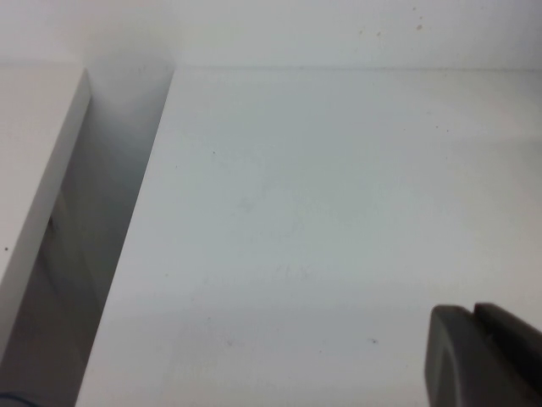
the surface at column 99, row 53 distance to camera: 58.5 cm
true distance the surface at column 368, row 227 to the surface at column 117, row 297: 19.3 cm
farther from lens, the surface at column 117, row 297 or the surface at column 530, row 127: the surface at column 530, row 127
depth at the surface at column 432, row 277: 35.8 cm
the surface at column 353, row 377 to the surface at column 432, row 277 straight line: 10.2 cm
